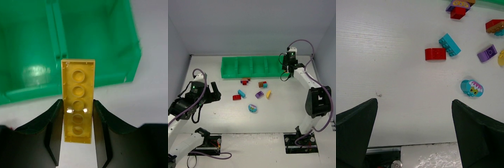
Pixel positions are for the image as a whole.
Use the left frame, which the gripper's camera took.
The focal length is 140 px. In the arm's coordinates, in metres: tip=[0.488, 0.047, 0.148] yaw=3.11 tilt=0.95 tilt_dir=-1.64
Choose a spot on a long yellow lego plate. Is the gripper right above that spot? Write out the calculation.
Long yellow lego plate: at (78, 82)
Where the gripper would land: (77, 102)
Gap right in the picture ~ 0.000 m
Gap up in the picture ~ 0.019 m
Picture right, in the arm's axes = (cos(yaw), sin(yaw)) = (cos(3.11), sin(3.11)) = (-1.000, 0.032)
Picture up, in the arm's axes = (-sin(yaw), cos(yaw)) = (-0.032, -1.000)
Move = gap right * picture right + gap up * picture up = 0.000 * (-1.000, 0.032) + 0.019 * (-0.032, -1.000) = (-0.001, -0.019) m
Goal = tip + move = (0.488, 0.047) + (-0.001, -0.019) = (0.487, 0.028) m
Length of the move = sqrt((-0.001)**2 + (-0.019)**2) = 0.019 m
Lined up (within 0.02 m)? 0.019 < 0.02, so yes
